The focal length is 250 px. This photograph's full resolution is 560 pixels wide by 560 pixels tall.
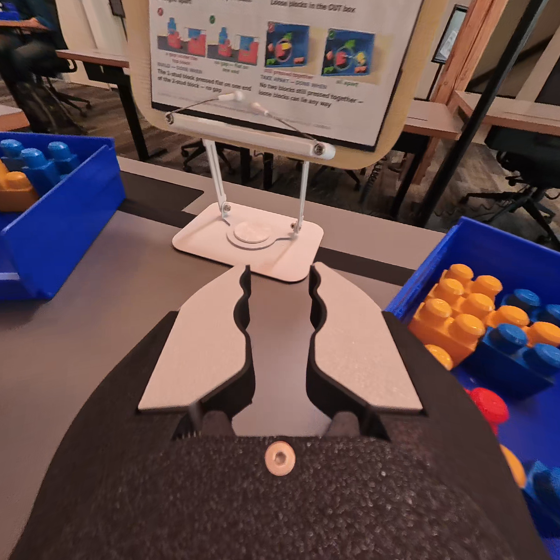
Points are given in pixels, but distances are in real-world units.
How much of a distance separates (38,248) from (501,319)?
518mm

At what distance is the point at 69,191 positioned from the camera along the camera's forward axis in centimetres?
32.6

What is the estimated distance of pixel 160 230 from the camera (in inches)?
16.81

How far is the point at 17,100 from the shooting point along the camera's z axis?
7.688ft

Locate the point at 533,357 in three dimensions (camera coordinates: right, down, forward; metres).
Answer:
(0.245, 0.075, 0.240)

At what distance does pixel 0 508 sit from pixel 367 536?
11.12 inches

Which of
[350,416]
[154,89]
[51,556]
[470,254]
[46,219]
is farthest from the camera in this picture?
[470,254]

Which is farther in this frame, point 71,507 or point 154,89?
point 154,89

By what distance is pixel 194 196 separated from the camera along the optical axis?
518 millimetres

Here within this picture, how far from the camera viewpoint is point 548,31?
12.915ft

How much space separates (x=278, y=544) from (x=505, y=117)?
1680 millimetres

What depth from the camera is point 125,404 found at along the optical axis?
0.062 m

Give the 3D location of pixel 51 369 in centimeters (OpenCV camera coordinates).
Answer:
(-22.9, 9.0, 24.9)

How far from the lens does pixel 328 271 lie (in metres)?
0.118

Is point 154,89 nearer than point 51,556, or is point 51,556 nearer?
point 51,556

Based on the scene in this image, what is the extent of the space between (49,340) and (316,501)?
0.344m

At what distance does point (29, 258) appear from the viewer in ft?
0.874

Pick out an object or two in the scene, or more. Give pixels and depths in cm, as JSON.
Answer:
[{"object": "grey table", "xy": [79, 356], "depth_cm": 26.1}]
